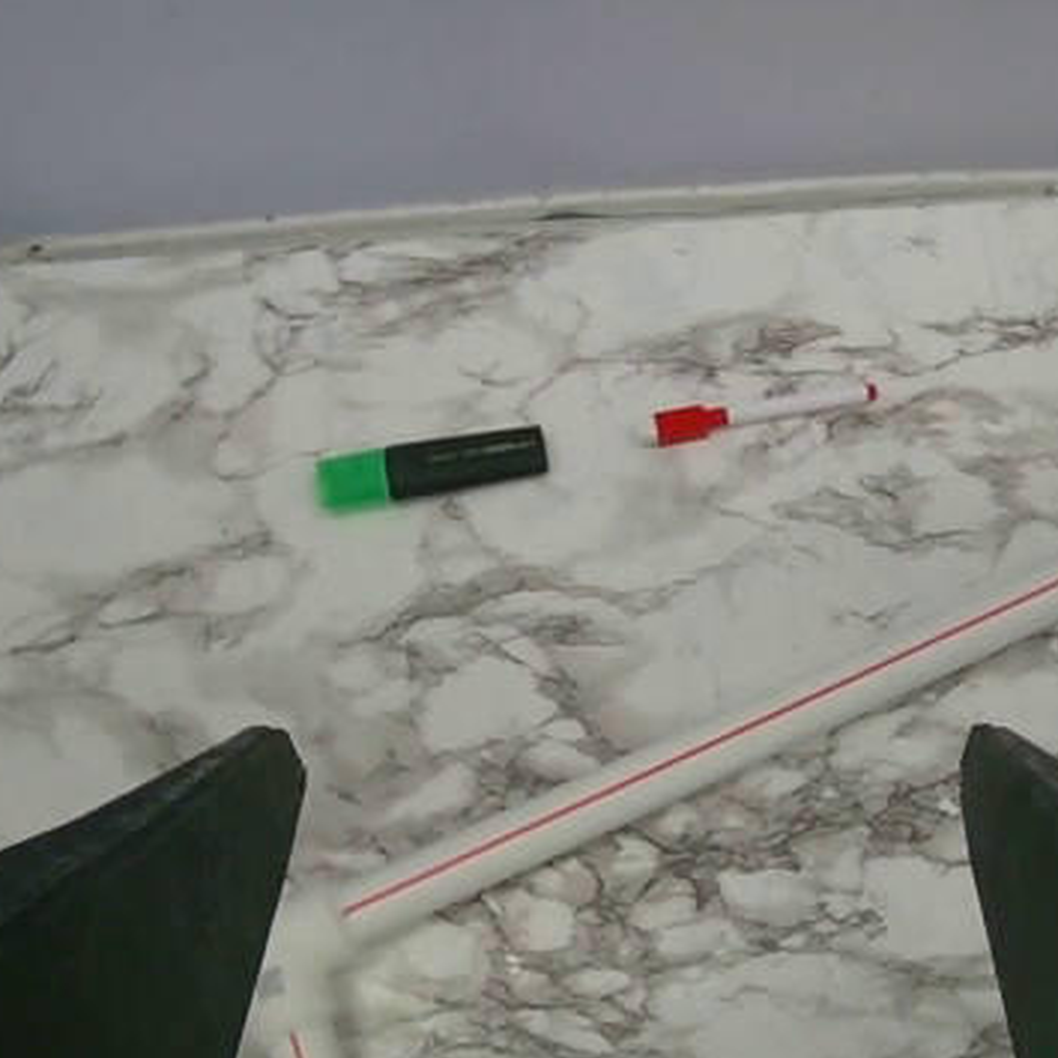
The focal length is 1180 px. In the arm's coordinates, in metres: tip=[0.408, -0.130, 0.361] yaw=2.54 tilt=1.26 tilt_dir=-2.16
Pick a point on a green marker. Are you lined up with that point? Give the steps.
Green marker: pixel (434, 467)
Where the gripper would land if it went straight down: (690, 979)
Offset right in the picture ≈ -0.117 m
Offset up in the picture ≈ 0.222 m
Picture right, in the arm's axes = (cos(yaw), sin(yaw)) = (cos(2.54), sin(2.54)) = (-0.824, 0.566)
Picture up, in the arm's axes = (-sin(yaw), cos(yaw)) = (-0.566, -0.824)
Move = offset right × picture right + offset up × picture up = -0.117 × (-0.824, 0.566) + 0.222 × (-0.566, -0.824) = (-0.029, -0.249) m
New position = tip + move = (0.408, -0.130) + (-0.029, -0.249) = (0.379, -0.379) m
Length of the move = √((-0.029)² + (-0.249)²) = 0.251 m
Lined up (within 0.02 m)? 0.251 ≥ 0.02, so no
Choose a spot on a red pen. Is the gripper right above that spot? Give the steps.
Red pen: pixel (763, 413)
Where the gripper would land if it went straight down: (690, 979)
Offset right in the picture ≈ 0.034 m
Offset up in the picture ≈ 0.253 m
Picture right, in the arm's axes = (cos(yaw), sin(yaw)) = (cos(2.54), sin(2.54)) = (-0.824, 0.566)
Picture up, in the arm's axes = (-sin(yaw), cos(yaw)) = (-0.566, -0.824)
Move = offset right × picture right + offset up × picture up = 0.034 × (-0.824, 0.566) + 0.253 × (-0.566, -0.824) = (-0.171, -0.189) m
New position = tip + move = (0.408, -0.130) + (-0.171, -0.189) = (0.237, -0.319) m
Length of the move = √((-0.171)² + (-0.189)²) = 0.255 m
Lined up (within 0.02 m)? 0.255 ≥ 0.02, so no
